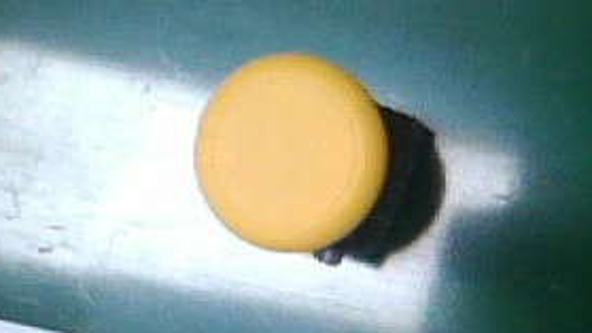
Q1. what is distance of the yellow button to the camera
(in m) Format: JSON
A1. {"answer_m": 0.200}

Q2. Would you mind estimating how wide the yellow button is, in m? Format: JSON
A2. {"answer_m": 0.037}

